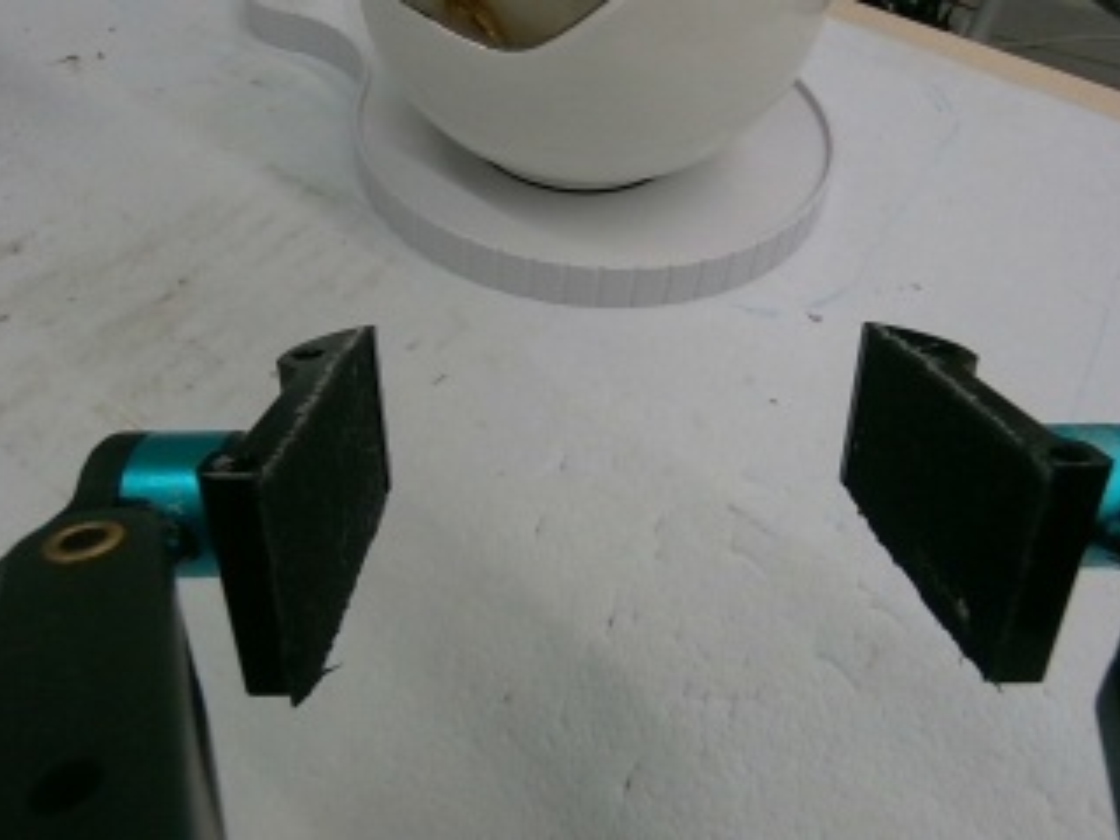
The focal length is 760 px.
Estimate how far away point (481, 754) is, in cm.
14.9
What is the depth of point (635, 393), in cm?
20.7
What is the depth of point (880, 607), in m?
0.172
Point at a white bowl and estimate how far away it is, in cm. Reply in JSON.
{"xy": [614, 92], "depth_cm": 18.7}
